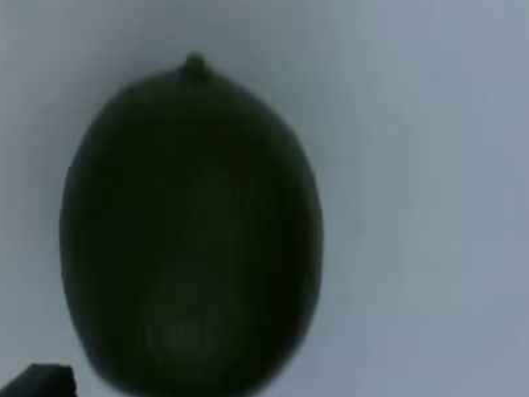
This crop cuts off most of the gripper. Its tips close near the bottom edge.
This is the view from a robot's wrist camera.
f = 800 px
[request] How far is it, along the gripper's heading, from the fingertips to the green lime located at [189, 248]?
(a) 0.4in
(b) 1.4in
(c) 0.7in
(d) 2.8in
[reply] (b) 1.4in
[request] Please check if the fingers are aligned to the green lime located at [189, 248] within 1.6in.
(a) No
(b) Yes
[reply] (b) Yes
